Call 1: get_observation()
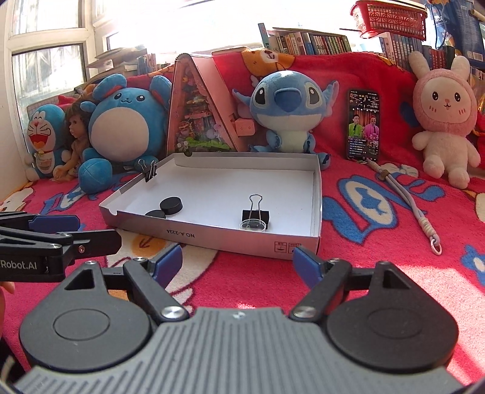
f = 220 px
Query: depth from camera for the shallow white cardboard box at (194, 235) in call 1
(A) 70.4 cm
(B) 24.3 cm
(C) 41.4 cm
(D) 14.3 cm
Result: (B) 24.3 cm
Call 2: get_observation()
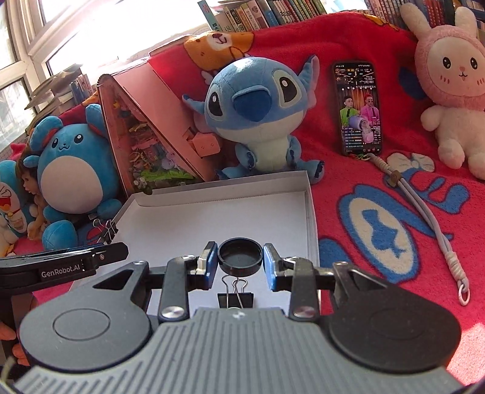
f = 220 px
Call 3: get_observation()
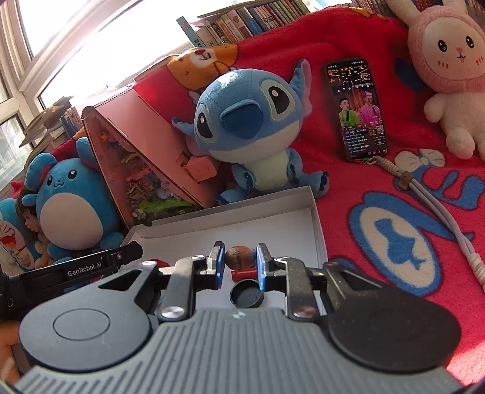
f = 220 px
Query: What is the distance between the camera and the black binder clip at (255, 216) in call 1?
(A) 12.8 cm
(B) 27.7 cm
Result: (B) 27.7 cm
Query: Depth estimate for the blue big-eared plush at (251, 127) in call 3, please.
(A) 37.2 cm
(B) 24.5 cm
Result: (B) 24.5 cm
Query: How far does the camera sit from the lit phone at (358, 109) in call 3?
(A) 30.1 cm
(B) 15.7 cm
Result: (A) 30.1 cm
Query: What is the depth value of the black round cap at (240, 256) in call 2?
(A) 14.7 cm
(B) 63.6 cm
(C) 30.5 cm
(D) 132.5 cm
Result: (A) 14.7 cm
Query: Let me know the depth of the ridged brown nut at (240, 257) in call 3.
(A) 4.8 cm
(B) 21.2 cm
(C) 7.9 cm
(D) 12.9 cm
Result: (D) 12.9 cm
